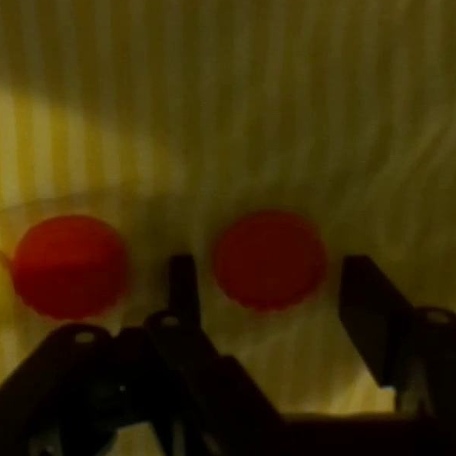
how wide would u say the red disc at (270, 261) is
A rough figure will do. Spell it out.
Three centimetres.
